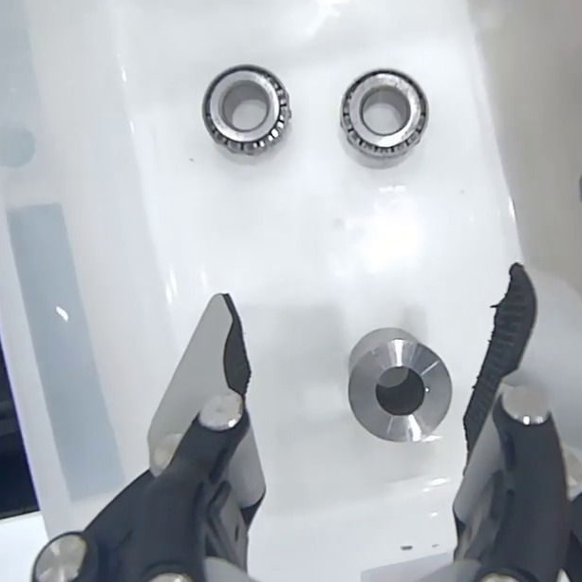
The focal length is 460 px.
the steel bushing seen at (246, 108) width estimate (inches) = 1.5
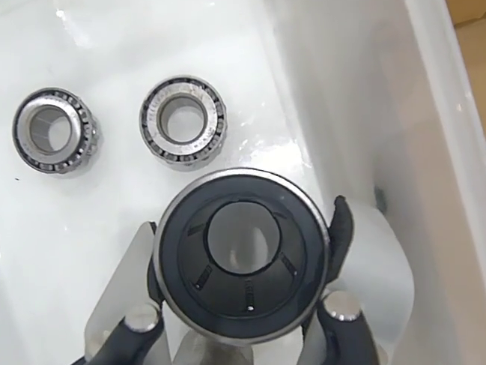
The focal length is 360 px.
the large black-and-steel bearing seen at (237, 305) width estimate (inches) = 2.0
